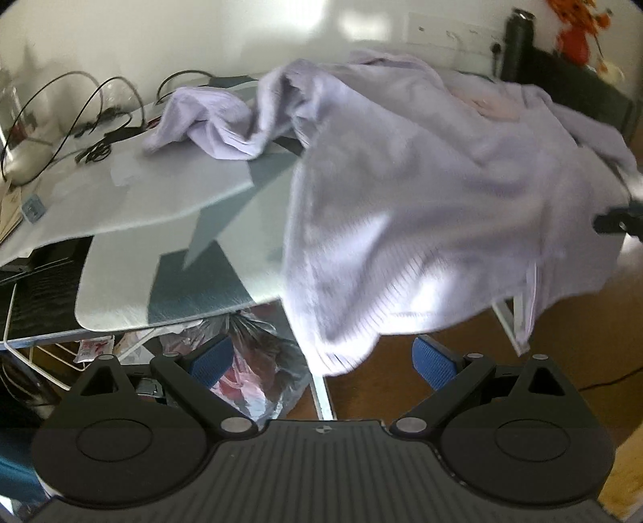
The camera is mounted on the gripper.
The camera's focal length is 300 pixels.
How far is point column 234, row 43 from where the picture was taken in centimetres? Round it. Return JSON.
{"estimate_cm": 49}

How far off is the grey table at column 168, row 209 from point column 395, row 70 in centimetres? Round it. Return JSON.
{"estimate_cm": 42}

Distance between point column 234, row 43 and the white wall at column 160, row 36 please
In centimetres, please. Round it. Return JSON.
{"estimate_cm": 17}

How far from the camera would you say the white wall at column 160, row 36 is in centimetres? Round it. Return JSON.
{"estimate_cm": 42}

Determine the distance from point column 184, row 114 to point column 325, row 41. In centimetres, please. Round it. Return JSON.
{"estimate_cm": 44}

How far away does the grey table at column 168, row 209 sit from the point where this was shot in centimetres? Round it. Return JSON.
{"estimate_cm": 25}

